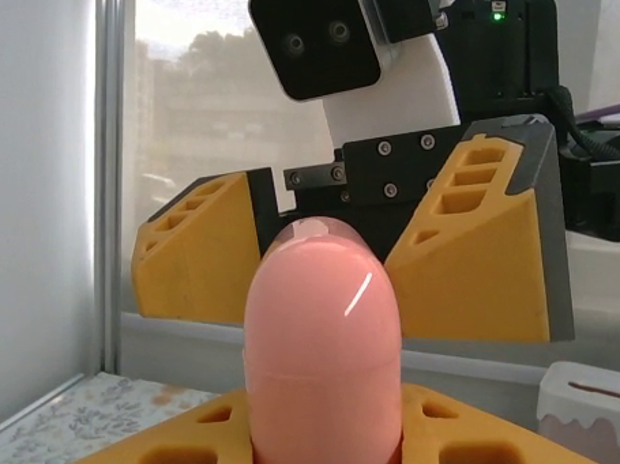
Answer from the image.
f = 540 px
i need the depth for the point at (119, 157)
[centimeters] That's 83.1 centimeters.
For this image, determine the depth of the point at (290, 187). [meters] Looks like 0.222 meters.
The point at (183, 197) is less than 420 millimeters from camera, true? Yes
